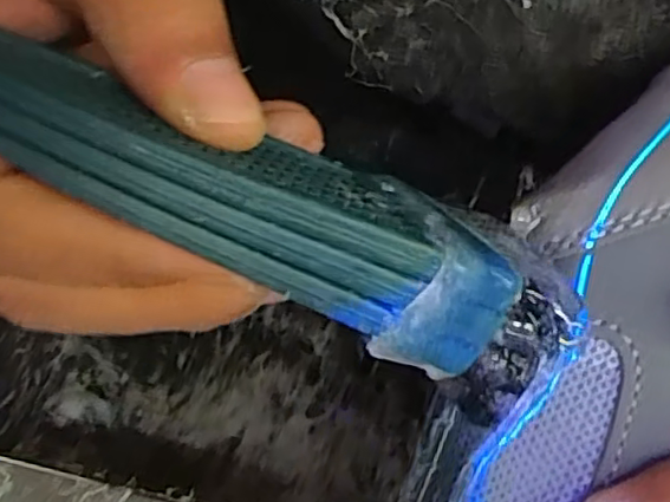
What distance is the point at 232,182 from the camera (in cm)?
11.1

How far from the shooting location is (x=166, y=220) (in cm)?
11.2

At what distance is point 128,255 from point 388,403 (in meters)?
0.258

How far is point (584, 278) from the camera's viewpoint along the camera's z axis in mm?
139

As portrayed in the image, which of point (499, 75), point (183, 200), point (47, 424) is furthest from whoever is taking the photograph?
point (47, 424)

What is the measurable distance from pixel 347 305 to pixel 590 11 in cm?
11.0

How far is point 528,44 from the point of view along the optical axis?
0.648 feet

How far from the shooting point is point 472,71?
0.212 metres

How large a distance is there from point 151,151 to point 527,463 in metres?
0.089

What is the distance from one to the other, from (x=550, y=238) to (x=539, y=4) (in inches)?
2.87

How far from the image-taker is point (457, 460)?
148 mm

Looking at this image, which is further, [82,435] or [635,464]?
[82,435]

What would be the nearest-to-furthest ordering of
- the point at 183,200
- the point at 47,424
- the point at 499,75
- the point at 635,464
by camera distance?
the point at 183,200 < the point at 635,464 < the point at 499,75 < the point at 47,424

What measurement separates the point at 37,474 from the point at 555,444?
185mm

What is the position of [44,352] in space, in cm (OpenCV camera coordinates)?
(-15.1, 5.2, 37.4)

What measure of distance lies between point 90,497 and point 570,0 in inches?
8.34

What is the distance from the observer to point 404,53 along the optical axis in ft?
0.703

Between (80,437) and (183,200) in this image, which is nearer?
(183,200)

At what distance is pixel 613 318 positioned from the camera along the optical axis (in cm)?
13.7

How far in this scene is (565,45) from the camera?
7.75 inches

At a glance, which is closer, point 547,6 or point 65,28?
point 65,28

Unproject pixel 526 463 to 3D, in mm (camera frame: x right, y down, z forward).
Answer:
(35, 39, 140)

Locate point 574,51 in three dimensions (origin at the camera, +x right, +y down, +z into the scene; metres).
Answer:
(0.064, -0.054, 0.199)
